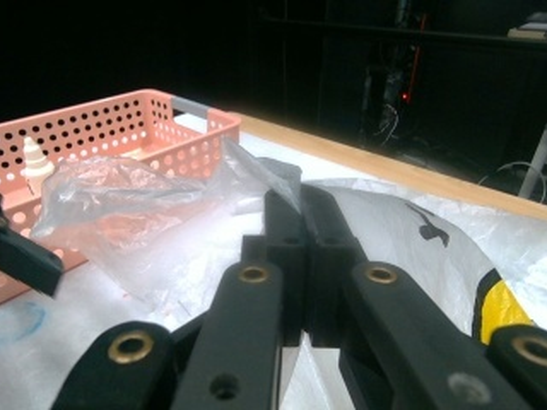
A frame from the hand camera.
The distance between the lens and the pink perforated basket at (118, 137) is 1.7ft.
The distance between the lens and the point at (14, 103) is 2.9ft.
The distance between the lens and the point at (337, 156) is 1.8ft.
